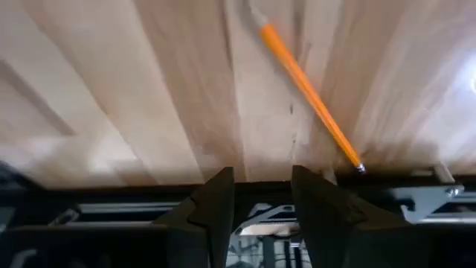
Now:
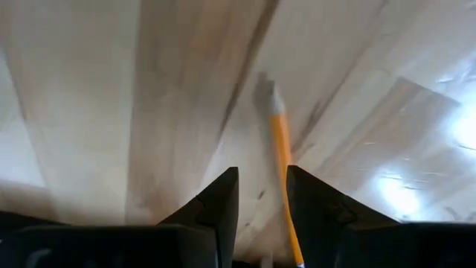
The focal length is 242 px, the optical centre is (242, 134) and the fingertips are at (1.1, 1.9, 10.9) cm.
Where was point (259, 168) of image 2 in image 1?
[277, 85]
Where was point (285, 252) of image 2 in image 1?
[342, 158]
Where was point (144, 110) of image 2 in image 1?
[172, 74]
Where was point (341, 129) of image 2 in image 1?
[329, 18]
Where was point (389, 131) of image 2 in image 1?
out of view
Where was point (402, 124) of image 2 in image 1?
out of view
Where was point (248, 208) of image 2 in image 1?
[286, 126]
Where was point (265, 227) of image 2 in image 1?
[310, 139]
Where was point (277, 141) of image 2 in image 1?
[278, 54]
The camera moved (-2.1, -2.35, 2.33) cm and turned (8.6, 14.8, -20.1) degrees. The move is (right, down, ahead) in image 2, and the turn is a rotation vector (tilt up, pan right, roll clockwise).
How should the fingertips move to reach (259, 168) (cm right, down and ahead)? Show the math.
Match in image 1: (277, 85)
Lens distortion: small
Corrected for the turn = (277, 85) rotated by (-8.6, -14.8, 20.1) degrees = (223, 126)
Disparity in y = 126 - 168 = -42 px
Pixels from centre = 126 - 134 = -8 px
Depth = (focal length * move down - pixels from centre * move ahead) / disparity = (242 * (-2.35) - (-8) * 2.33) / (-42) = (-568.7 - (-18.64)) / (-42) = -550.06 / (-42) = 13.1 cm
Right of the camera = (x - centre x) * depth / focal length = (259 - 242) * 13.1 / 242 = 0.9 cm
Down from the camera = (y - centre y) * depth / focal length = (168 - 134) * 13.1 / 242 = 1.8 cm
Offset = (right, down, depth) - fingertips = (0.9, 1.8, 13.1) - (1.1, 1.9, 10.9) = (-0.2, -0.1, 2.2) cm
Between the fingers? no
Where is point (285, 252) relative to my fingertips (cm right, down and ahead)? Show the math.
Match in image 1: (342, 158)
Lens distortion: small
Corrected for the turn = (342, 158) rotated by (-8.6, -14.8, 20.1) degrees = (258, 214)
Disparity in y = 214 - 252 = -38 px
Pixels from centre = 214 - 134 = 80 px
Depth = (focal length * move down - pixels from centre * move ahead) / disparity = (242 * (-2.35) - 80 * 2.33) / (-38) = (-568.7 - 186.4) / (-38) = -755.1 / (-38) = 19.9 cm
Right of the camera = (x - centre x) * depth / focal length = (285 - 242) * 19.9 / 242 = 3.5 cm
Down from the camera = (y - centre y) * depth / focal length = (252 - 134) * 19.9 / 242 = 9.7 cm
Offset = (right, down, depth) - fingertips = (3.5, 9.7, 19.9) - (1.1, 1.9, 10.9) = (2.4, 7.8, 9.0) cm
Between the fingers? no
